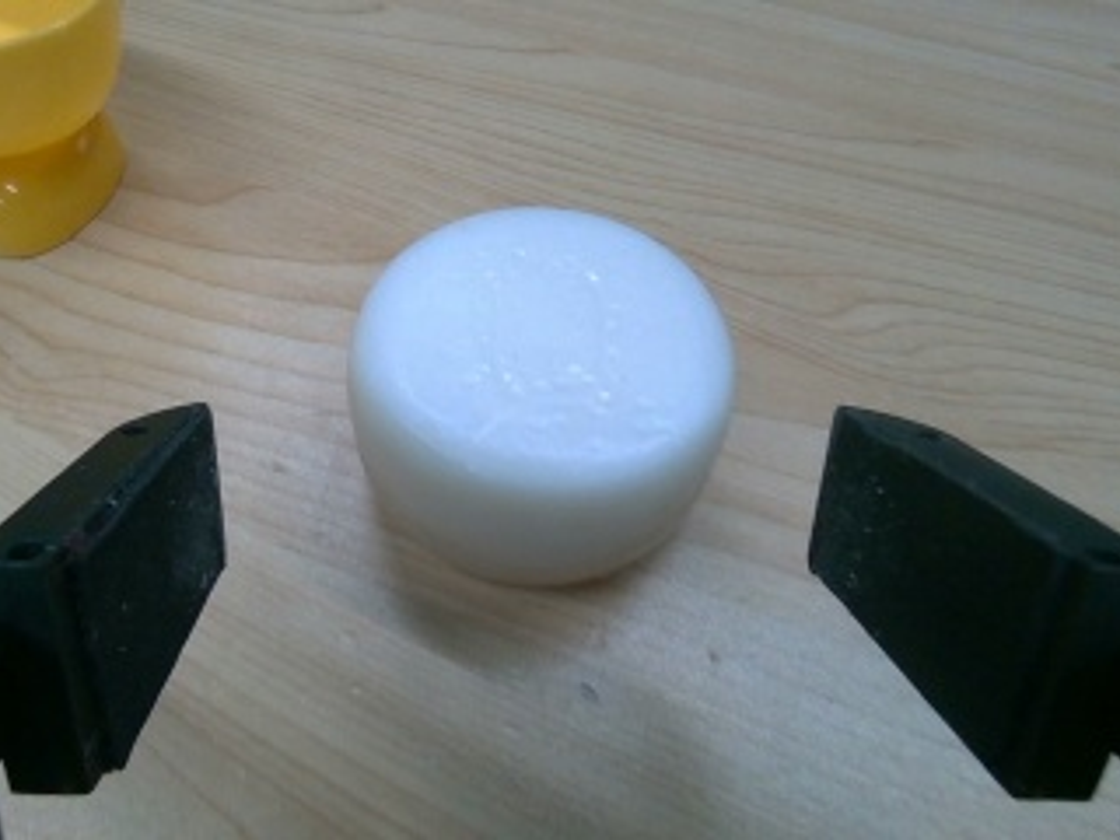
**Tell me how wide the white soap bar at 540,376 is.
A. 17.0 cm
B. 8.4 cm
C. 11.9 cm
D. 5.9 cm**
D.

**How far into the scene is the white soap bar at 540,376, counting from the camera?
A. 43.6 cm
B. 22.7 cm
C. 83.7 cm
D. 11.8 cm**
D.

